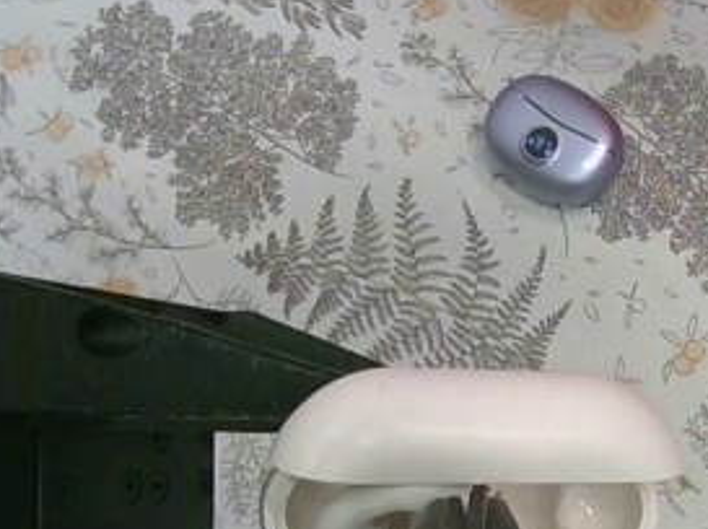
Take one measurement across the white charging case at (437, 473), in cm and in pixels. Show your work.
True span ≈ 6.5 cm
Endpoints: (269, 479), (681, 466)
Span in the image = √((681 − 269)² + (479 − 466)²) = 412 px
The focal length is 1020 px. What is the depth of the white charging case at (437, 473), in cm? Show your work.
Depth = focal length × true span ÷ span in the image = 1020 × 6.5 ÷ 412 = 16.1 cm
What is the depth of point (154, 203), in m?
0.492
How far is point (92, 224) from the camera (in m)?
0.496
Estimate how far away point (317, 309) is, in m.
0.473
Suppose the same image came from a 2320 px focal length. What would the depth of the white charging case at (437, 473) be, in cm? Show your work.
Depth = focal length × true span ÷ span in the image = 2320 × 6.5 ÷ 412 = 36.6 cm
